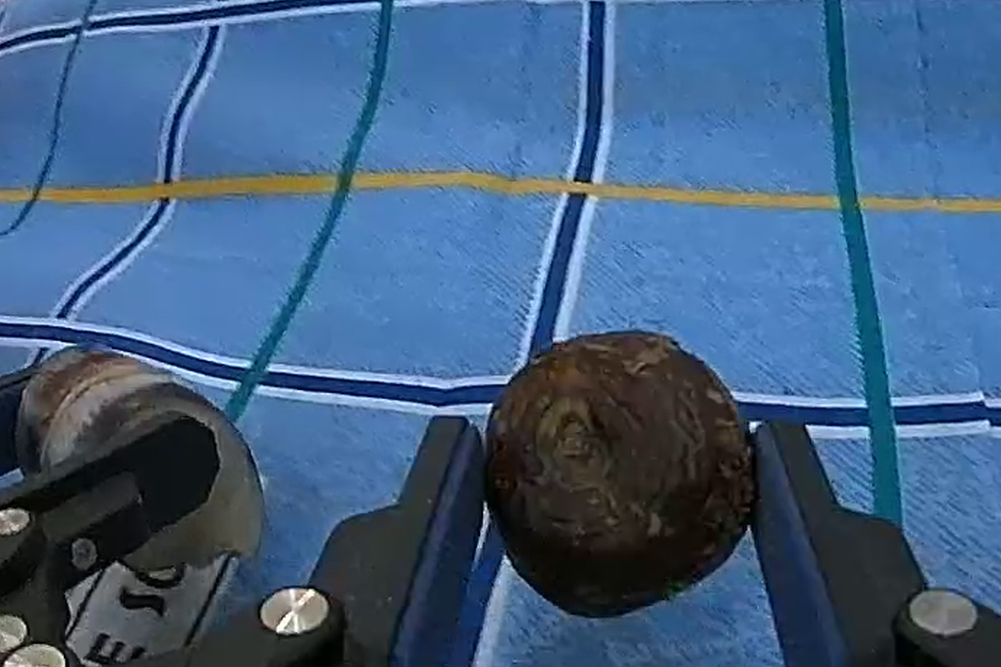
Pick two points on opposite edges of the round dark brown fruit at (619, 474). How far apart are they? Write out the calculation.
Actual span: about 3.8 cm
Edge pixels: (569, 341), (665, 597)
Span in the image = sqrt((665 - 569)^2 + (597 - 341)^2) = 273 px
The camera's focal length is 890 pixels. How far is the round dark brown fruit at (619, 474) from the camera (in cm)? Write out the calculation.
Depth = focal length * actual span / span in the image = 890 * 3.8 / 273 = 12.4 cm
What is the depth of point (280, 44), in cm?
31.2
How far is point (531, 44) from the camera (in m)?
0.29
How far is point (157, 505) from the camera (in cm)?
13.3
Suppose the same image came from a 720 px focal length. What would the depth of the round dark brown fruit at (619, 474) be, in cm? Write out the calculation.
Depth = focal length * actual span / span in the image = 720 * 3.8 / 273 = 10.0 cm
